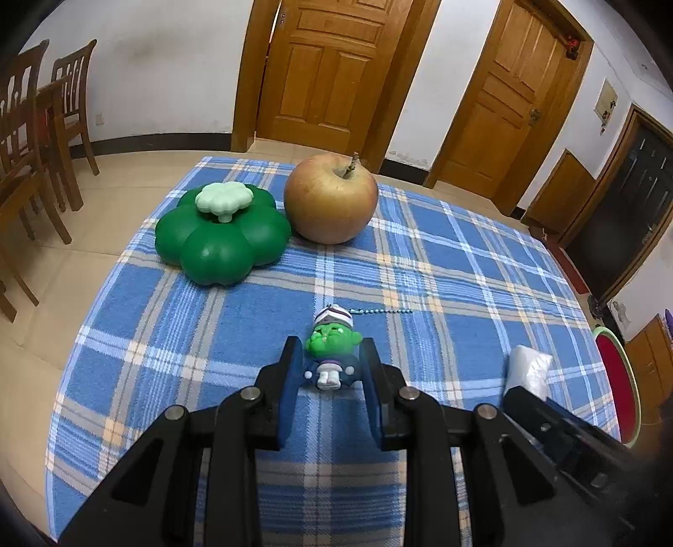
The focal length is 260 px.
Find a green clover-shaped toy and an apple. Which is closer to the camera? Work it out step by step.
Green clover-shaped toy: at (213, 251), depth ≈ 13.8 cm
Apple: at (330, 198), depth ≈ 16.2 cm
Compare the depths: 13.8 < 16.2
Closer: green clover-shaped toy
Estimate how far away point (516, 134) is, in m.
1.514
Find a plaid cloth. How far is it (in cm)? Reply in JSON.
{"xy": [160, 341], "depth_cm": 11.7}
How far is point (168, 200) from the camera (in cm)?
19.4
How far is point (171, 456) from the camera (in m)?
0.045
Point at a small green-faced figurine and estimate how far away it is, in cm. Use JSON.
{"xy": [332, 341], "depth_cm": 11.3}
